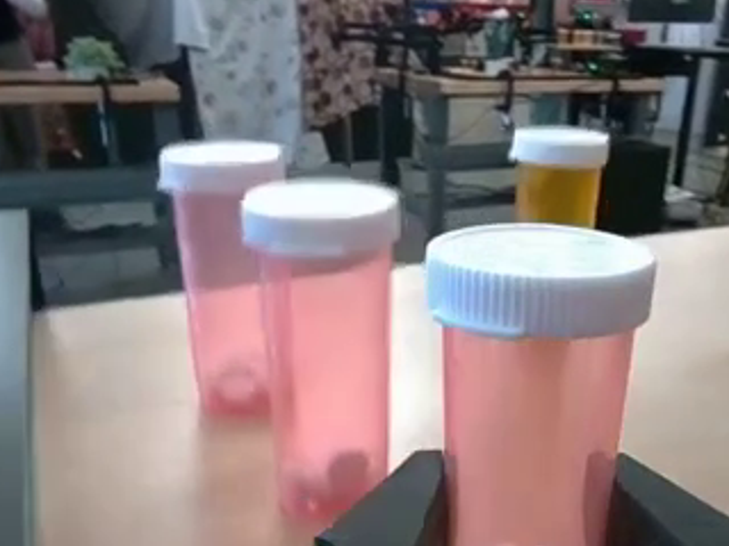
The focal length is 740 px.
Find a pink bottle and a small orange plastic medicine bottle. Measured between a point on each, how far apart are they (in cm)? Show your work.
Pink bottle: pixel (538, 285), depth ≈ 7.8 cm
Small orange plastic medicine bottle: pixel (559, 153), depth ≈ 20.0 cm
Gap across the image ≈ 5.1 cm
Depth gap = 20.0 - 7.8 = 12.2 cm
Distance = √(gap across the image² + depth gap²) = √(5.1² + 12.2²) = 13.2 cm
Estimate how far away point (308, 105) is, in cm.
416.4
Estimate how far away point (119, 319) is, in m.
0.23
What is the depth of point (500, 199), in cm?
329.6
